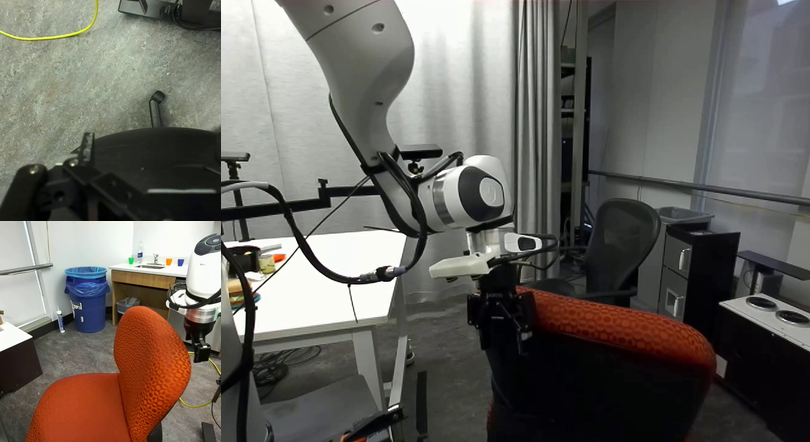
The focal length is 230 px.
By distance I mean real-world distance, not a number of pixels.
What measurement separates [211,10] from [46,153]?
3.300 ft

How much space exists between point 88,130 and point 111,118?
13.3 centimetres

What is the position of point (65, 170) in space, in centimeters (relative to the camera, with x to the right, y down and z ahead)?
(-2.2, 2.9, 11.0)

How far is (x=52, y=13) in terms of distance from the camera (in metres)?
1.11

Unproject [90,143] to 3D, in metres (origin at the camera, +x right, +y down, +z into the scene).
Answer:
(-0.012, 0.020, 0.138)

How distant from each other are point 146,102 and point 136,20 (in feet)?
1.20

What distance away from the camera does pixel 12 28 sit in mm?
1197

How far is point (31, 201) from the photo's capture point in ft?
0.29

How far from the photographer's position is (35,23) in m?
1.15

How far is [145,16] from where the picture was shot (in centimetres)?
97.1

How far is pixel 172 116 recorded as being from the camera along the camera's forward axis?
98.2 cm

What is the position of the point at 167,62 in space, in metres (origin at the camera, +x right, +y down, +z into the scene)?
(0.244, -0.206, 0.966)

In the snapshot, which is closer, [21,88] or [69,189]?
[69,189]

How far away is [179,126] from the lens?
3.209 feet

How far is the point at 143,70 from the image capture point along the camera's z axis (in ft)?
3.28

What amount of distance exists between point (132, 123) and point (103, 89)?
212 millimetres

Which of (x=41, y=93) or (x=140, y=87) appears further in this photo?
(x=41, y=93)

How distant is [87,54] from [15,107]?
508mm

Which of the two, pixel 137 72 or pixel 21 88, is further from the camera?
pixel 21 88

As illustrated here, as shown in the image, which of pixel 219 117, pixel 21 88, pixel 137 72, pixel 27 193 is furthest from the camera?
pixel 21 88

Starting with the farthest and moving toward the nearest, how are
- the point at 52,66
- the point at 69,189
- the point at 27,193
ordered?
1. the point at 52,66
2. the point at 69,189
3. the point at 27,193

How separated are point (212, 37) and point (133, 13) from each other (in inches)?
13.25

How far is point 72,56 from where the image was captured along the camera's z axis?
1.10 m
